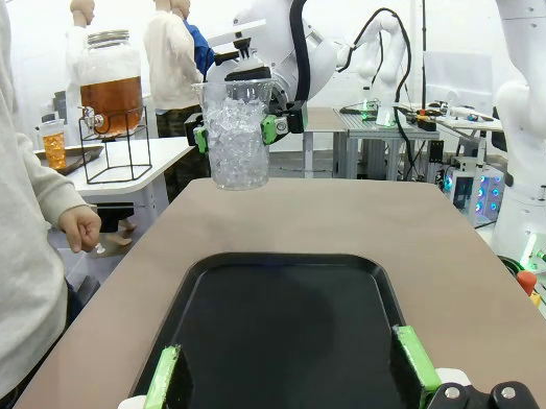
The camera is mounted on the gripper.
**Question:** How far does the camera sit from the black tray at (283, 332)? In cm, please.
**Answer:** Approximately 39.3 cm.

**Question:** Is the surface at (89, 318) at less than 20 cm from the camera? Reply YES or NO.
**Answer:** NO.

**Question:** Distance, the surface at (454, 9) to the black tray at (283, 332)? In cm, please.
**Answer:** Approximately 466.4 cm.

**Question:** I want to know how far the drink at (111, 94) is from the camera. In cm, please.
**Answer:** Approximately 81.9 cm.

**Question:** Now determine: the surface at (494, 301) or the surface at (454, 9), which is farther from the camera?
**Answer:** The surface at (454, 9).

